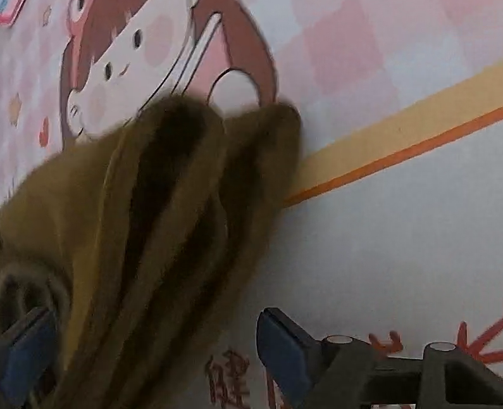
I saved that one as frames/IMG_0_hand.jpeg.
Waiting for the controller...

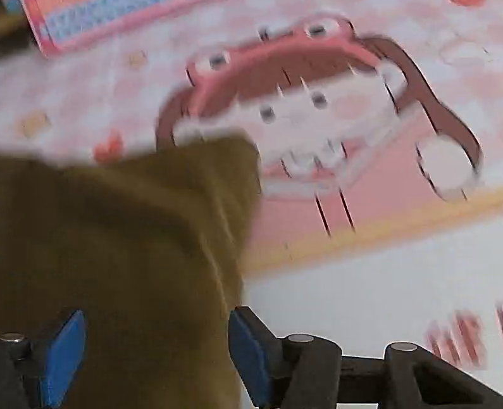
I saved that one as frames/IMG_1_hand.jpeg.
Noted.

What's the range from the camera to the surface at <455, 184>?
25.6 cm.

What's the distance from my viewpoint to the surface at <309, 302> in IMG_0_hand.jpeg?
16.8 cm.

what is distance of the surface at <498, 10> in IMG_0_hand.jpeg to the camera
11.5 cm.

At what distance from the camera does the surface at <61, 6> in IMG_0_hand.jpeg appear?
34.3 cm.

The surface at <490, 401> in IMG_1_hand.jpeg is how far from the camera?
7.0 cm.

